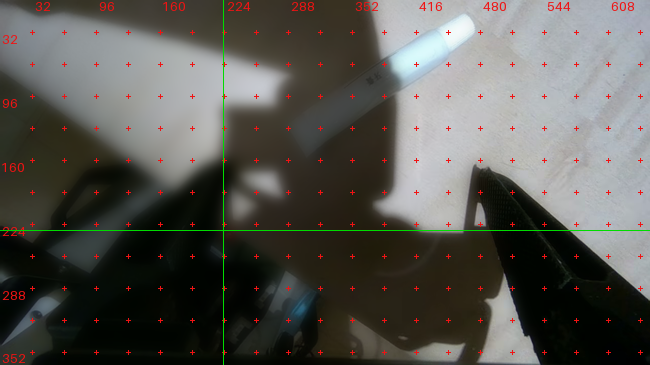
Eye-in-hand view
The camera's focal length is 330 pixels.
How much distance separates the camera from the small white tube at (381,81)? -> 5 inches
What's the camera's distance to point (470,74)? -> 5 inches
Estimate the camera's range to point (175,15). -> 5 inches
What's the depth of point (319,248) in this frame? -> 5 inches
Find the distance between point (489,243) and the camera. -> 5 inches
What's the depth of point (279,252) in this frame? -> 6 inches
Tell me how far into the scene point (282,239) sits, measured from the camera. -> 5 inches
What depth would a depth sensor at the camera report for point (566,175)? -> 5 inches
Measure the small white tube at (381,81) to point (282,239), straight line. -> 3 inches
